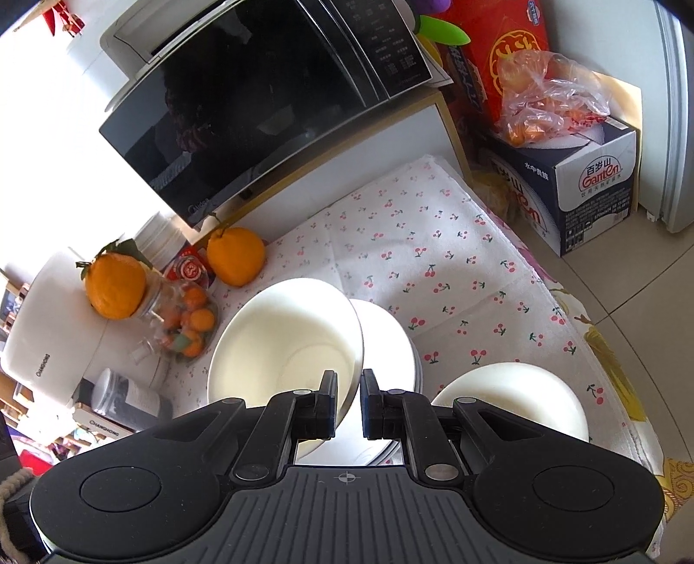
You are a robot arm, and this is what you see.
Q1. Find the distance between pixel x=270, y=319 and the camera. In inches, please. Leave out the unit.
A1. 7.9

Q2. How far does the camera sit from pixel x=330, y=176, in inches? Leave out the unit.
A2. 20.3

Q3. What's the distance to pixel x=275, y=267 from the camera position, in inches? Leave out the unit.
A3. 19.9

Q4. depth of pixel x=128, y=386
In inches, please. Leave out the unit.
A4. 15.0

